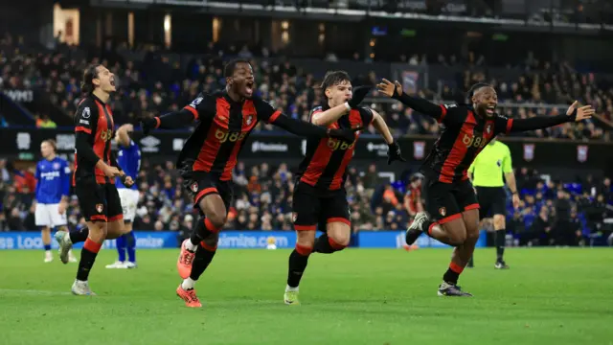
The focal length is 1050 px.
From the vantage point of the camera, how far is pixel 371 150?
40344 millimetres

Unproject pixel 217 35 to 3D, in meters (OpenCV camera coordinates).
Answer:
(-4.53, -6.97, 53.56)

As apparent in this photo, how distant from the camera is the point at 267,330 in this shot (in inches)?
317

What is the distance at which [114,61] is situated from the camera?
144ft

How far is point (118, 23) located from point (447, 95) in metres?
16.5

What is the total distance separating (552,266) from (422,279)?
4912 millimetres

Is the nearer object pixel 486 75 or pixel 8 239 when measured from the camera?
pixel 8 239

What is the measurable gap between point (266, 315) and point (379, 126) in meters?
3.19

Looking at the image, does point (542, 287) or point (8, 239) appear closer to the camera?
point (542, 287)

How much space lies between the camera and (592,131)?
46.8 meters

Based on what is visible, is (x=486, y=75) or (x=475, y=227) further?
(x=486, y=75)

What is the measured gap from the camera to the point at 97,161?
12.0 meters

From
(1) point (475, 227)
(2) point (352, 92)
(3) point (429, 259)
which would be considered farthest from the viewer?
(3) point (429, 259)

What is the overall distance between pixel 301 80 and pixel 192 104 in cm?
3559

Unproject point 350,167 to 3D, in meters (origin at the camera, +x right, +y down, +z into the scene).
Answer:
(1.68, -0.20, 40.38)

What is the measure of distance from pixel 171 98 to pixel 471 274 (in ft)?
80.1

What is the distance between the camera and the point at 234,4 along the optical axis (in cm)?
4950

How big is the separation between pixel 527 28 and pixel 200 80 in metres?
20.1

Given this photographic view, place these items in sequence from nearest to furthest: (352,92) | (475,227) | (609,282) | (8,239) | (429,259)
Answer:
(352,92), (475,227), (609,282), (429,259), (8,239)

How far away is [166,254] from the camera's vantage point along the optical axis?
26.1 meters

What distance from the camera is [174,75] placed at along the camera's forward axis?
43750 mm

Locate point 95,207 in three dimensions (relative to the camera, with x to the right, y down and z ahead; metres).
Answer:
(-2.53, 0.42, 12.54)

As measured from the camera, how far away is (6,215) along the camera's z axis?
32.0 metres
